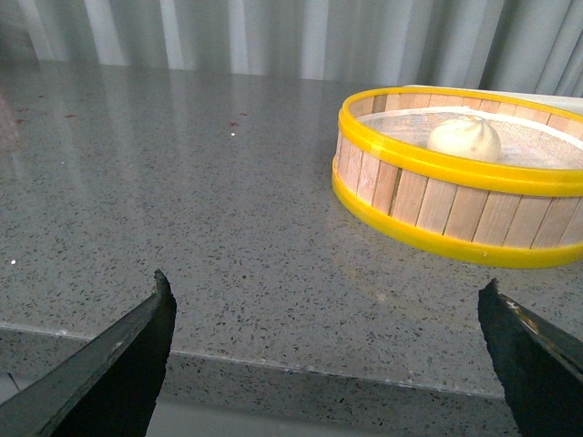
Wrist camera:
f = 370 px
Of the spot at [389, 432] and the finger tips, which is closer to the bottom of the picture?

the spot at [389, 432]

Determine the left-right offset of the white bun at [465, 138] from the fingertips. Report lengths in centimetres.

right: 12.8 cm

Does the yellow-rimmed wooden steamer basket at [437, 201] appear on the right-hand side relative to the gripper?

yep

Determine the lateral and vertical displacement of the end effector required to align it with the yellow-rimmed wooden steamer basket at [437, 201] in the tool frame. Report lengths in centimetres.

right: 8.3 cm and down: 3.2 cm

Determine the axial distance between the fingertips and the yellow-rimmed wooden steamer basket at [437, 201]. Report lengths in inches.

around 5.0 in

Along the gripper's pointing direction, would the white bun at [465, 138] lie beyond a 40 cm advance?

nope

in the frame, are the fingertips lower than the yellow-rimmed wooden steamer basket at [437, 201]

yep

